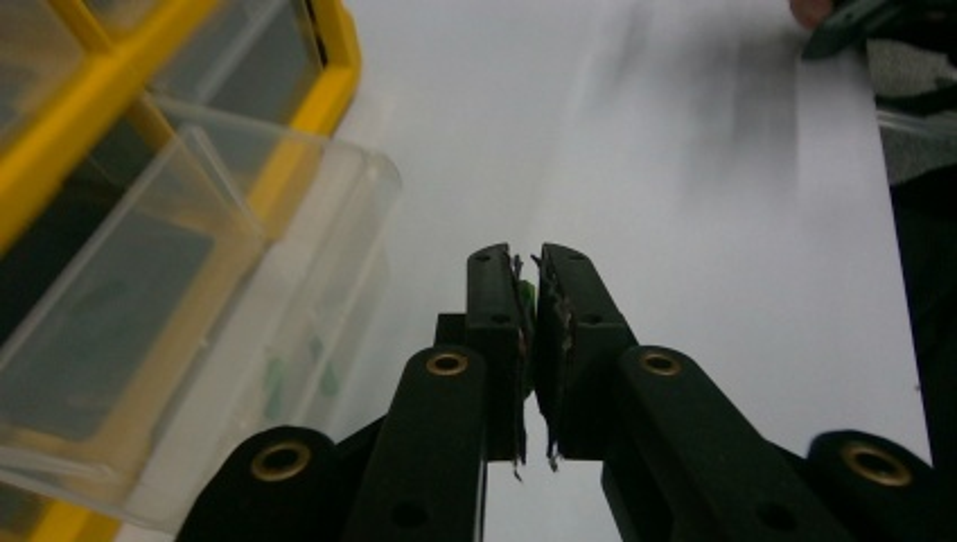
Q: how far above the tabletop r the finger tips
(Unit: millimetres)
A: 122 mm
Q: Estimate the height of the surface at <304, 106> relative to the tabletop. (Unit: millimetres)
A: 25 mm
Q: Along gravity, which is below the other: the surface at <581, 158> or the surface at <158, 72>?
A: The surface at <581, 158>
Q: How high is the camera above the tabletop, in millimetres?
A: 225 mm
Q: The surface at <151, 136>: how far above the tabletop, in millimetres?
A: 86 mm
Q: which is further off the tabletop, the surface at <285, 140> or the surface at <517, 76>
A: The surface at <285, 140>
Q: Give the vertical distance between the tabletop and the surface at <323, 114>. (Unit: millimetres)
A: 23 mm
